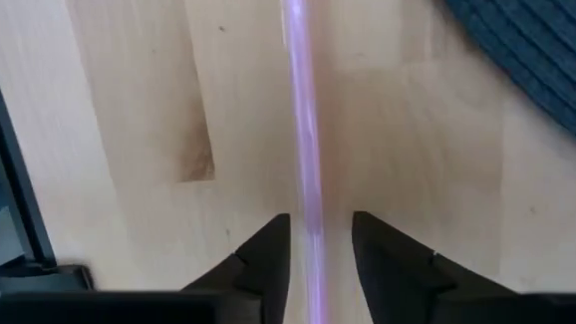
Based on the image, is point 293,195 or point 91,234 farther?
point 91,234

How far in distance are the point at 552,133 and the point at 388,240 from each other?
56 millimetres

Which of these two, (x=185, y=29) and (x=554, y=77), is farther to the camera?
(x=185, y=29)

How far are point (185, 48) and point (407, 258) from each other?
96 mm

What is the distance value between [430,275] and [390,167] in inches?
1.80

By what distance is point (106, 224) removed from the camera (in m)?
0.139

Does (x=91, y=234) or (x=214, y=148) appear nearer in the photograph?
(x=214, y=148)

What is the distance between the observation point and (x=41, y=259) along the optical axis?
15.3 centimetres

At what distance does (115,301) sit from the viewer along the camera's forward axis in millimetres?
34

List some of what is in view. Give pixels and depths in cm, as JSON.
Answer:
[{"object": "pale purple utensil handle", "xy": [303, 119], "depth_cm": 10.7}]

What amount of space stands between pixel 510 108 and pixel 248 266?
82 millimetres

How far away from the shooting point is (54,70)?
129 millimetres

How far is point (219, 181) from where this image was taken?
0.120 metres

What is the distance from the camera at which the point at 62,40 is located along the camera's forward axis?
12.5 cm

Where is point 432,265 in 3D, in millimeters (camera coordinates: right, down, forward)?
(30, 22, 66)

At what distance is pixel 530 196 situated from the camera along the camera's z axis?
9.4 cm

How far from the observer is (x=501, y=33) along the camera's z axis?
0.081 meters

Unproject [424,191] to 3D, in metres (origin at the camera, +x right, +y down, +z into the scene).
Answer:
(0.043, 0.010, 0.102)
